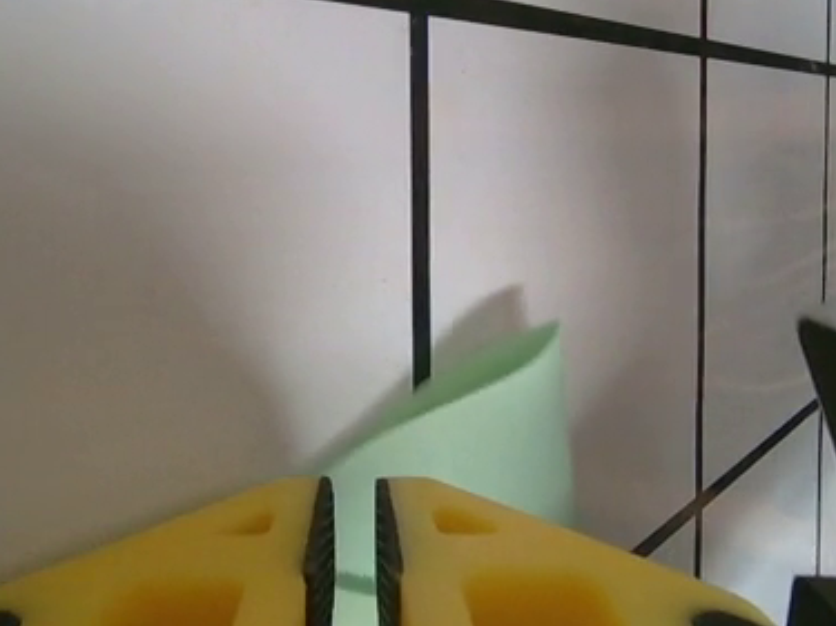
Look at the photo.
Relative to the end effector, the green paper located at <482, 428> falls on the right.
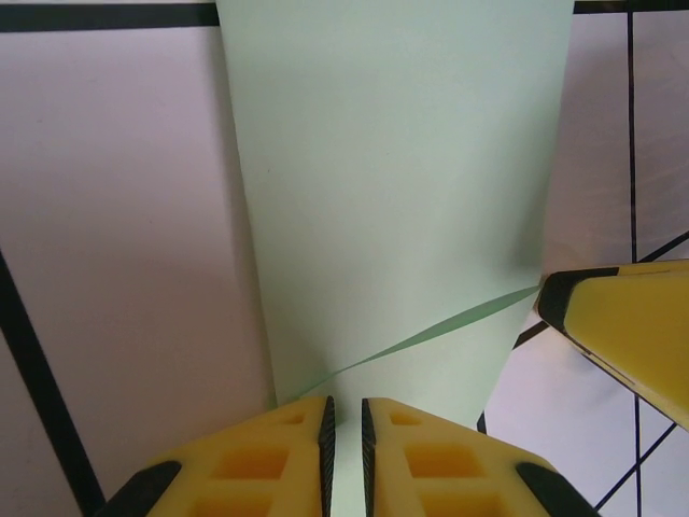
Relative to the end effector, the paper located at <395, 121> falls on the right.
